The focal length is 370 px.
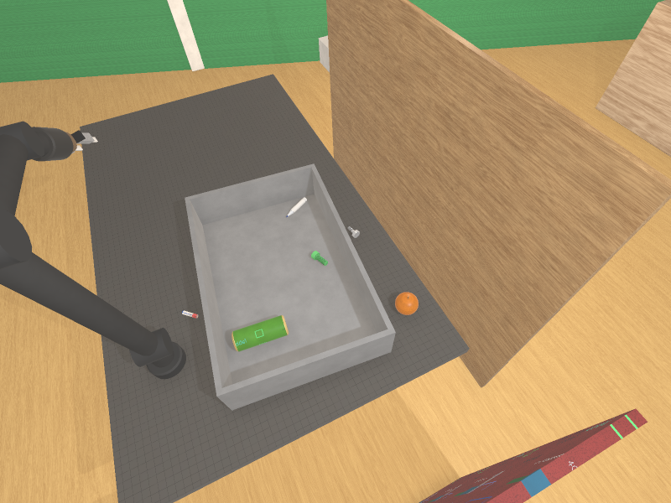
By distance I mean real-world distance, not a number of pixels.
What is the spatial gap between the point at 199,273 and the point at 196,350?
0.644ft

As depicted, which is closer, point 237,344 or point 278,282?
point 237,344

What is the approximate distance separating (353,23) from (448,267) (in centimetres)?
101.7

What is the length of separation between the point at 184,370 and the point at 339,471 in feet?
2.785

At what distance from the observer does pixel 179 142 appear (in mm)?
1445

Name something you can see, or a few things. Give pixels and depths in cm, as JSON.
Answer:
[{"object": "can", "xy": [259, 333], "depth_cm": 91.3}]

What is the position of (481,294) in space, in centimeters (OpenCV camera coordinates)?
(51.7, 15.3, 132.1)

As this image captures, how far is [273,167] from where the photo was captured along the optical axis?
1342 millimetres

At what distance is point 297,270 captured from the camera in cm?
107.7

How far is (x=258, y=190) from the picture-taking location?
1159 mm

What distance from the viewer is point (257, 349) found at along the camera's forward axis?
942mm

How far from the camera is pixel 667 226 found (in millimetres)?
2067

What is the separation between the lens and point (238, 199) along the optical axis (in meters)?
1.160

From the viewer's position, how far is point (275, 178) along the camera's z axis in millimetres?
1145

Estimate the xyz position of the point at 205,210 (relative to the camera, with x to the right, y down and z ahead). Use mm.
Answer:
(-400, -125, 1148)

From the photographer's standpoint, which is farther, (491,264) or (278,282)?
(491,264)

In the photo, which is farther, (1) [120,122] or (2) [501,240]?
(1) [120,122]

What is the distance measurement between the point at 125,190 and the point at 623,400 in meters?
2.109
